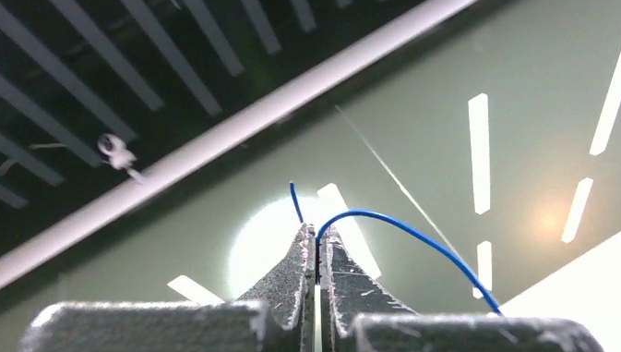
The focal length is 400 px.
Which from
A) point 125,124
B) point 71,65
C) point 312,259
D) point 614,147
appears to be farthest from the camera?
point 125,124

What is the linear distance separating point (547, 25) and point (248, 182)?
3.672ft

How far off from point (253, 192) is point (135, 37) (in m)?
0.592

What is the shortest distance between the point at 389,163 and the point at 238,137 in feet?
1.805

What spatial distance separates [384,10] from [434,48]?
0.233m

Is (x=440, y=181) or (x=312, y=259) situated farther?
(x=440, y=181)

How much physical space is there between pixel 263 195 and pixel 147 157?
495 millimetres

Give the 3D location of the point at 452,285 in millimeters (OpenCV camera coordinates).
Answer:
(341, 261, 941)

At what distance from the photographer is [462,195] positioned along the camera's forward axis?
1063mm

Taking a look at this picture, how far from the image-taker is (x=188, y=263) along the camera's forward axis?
123.4 centimetres

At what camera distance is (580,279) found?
2.435 ft

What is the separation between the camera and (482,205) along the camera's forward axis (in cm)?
102.8

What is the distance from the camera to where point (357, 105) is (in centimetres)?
137.5

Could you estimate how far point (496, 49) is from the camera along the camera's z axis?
1.311 metres

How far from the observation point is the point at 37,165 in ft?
4.356

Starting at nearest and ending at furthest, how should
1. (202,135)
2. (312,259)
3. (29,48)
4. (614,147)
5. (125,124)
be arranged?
(312,259), (614,147), (29,48), (125,124), (202,135)

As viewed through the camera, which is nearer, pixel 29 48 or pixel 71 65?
pixel 29 48

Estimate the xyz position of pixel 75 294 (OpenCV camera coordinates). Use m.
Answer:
(-0.764, 0.384, 1.293)

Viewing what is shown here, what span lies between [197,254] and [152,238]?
19.6 cm

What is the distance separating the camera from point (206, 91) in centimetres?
140.5

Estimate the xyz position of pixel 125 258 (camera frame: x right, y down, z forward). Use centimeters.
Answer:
(-61.3, 27.2, 132.1)

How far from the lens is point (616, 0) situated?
1.262m

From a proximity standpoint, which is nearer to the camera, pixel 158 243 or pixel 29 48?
pixel 29 48
